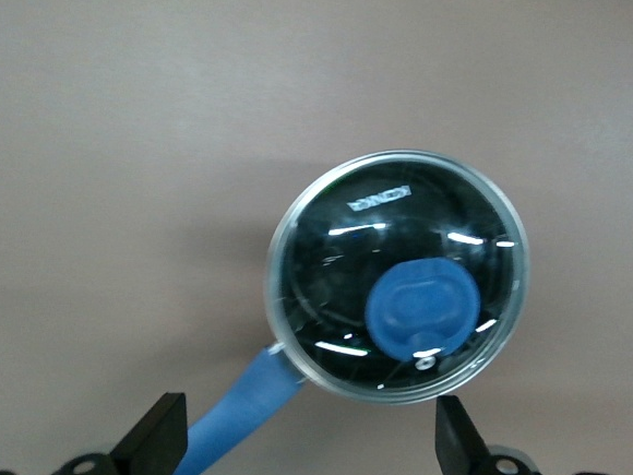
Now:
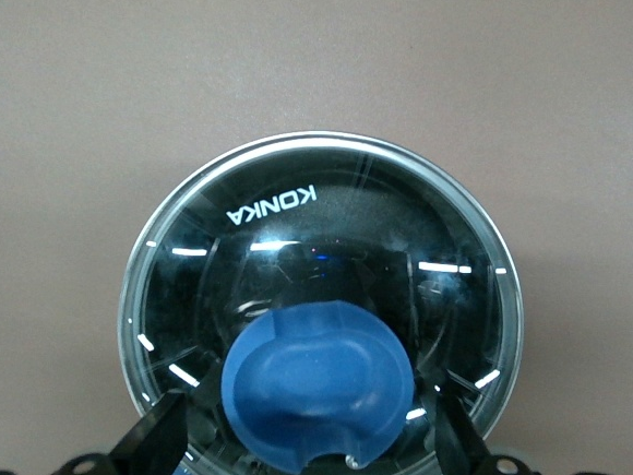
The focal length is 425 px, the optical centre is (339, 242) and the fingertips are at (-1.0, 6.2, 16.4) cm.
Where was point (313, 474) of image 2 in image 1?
[397, 376]
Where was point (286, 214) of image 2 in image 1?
[388, 205]
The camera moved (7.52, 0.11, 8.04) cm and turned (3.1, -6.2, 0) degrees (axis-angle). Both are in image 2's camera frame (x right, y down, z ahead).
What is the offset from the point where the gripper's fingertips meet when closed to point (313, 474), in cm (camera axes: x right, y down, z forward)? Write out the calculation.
In image 1: (397, 376)
Lens distortion: small
Without the rotation = (397, 376) rotated by (-3.1, 6.2, 0) degrees = (446, 405)
Parallax in x = 446 − 313 = 133 px
Pixels from centre = 446 − 339 = 107 px
Depth = (focal length × move right − pixels from centre × move ahead) ÷ parallax = (425 × 7.52 − 107 × 8.04) ÷ 133 = (3196 − 860.28) ÷ 133 = 2335.72 ÷ 133 = 17.6 cm
Right of the camera = (x − centre x) × depth ÷ focal length = (313 − 339) × 17.6 ÷ 425 = -1.1 cm
Down from the camera = (y − centre y) × depth ÷ focal length = (474 − 242) × 17.6 ÷ 425 = 9.6 cm
Offset = (right, down, depth) − fingertips = (-1.1, 9.6, 17.6) − (-1.0, 6.2, 16.4) = (-0.1, 3.4, 1.2) cm
Would closing now pinch that exact spot? no
